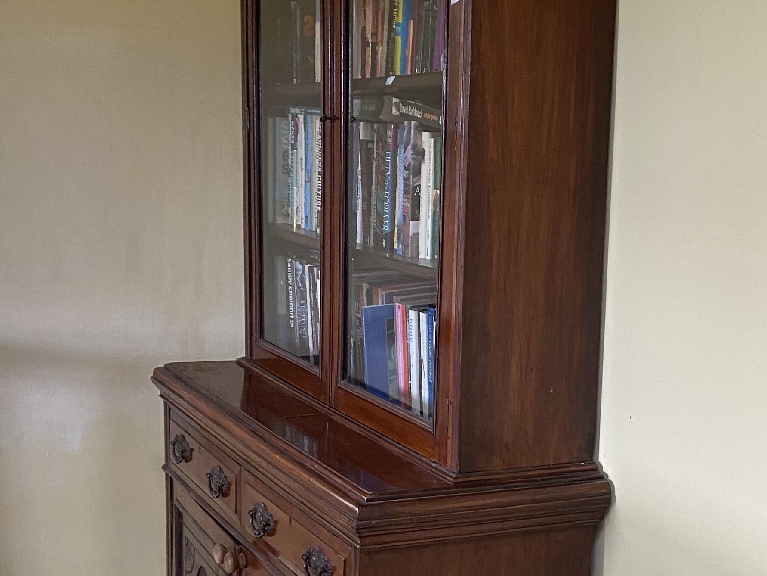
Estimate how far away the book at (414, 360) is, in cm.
199.8
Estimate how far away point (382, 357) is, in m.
2.096
